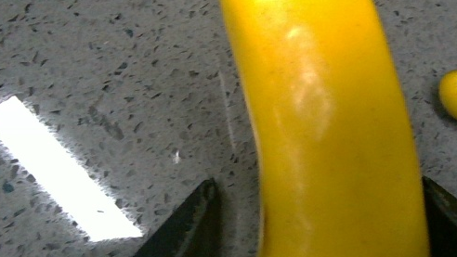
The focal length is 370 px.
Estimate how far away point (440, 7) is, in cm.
13.6
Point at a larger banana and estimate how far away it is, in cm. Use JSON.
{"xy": [307, 63], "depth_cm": 7.4}
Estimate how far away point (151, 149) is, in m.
0.11
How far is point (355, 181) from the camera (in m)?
0.07
